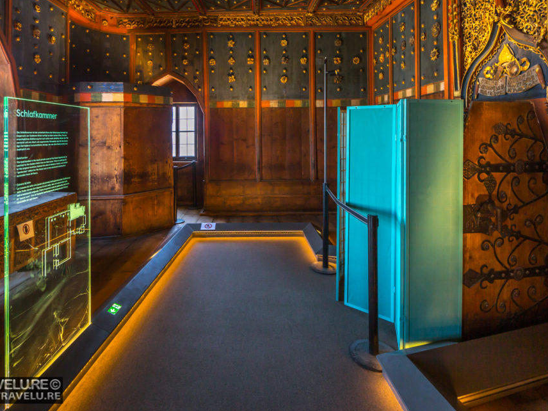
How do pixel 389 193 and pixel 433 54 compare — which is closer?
pixel 389 193

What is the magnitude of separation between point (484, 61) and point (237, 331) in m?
4.11

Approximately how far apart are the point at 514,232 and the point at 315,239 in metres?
2.69

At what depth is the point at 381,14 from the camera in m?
7.15

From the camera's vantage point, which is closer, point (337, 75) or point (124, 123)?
point (124, 123)

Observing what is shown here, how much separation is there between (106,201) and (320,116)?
4.64m

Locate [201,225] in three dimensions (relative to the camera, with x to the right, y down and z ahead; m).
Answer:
(-1.15, 0.32, 5.81)

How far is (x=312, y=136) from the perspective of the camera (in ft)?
25.9

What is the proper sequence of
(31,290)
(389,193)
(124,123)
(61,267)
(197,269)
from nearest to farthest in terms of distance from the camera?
(31,290), (61,267), (389,193), (197,269), (124,123)

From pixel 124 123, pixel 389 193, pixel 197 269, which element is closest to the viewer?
pixel 389 193

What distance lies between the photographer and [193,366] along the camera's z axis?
2.13 m

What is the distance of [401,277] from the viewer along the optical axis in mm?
2271

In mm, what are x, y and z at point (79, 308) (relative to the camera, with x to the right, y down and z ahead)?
(-1252, 664, 2314)

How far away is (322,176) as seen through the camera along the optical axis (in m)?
7.94

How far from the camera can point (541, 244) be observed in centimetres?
275

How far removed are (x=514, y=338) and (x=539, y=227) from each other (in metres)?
0.83

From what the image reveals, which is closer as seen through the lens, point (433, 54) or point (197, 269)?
point (197, 269)

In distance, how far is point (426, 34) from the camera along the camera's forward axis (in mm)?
5824

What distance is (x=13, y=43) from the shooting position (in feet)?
16.0

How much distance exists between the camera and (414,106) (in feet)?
7.24

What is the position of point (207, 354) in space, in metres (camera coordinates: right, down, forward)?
(-0.42, 0.92, 2.27)

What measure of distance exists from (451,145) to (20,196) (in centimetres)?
229

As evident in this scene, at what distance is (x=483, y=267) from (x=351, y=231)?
0.89m
